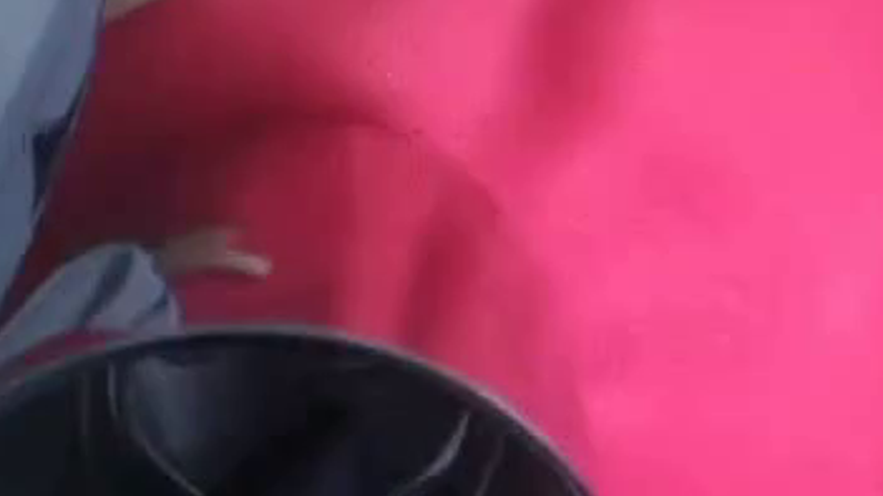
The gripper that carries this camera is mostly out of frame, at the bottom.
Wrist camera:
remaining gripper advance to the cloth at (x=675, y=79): 2.5 inches
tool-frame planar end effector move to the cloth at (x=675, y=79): 0.2 inches to the right / 0.9 inches up
